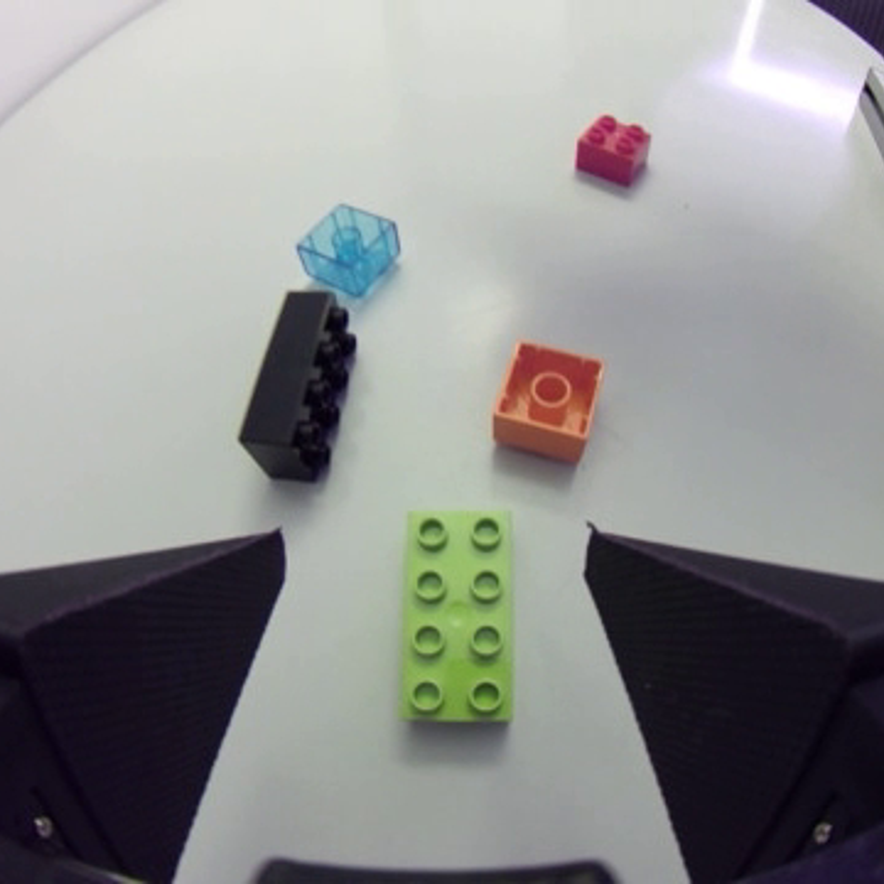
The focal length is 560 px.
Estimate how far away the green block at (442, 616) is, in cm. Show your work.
True size ≈ 3.0 cm
Edges: (403, 616), (509, 616)
Apparent size = 509 − 403 = 106 px
Depth = focal length × true size / apparent size = 560 × 3.0 / 106 = 15.8 cm
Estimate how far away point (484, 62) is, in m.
0.346
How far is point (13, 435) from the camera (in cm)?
22.0
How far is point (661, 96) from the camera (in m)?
0.311
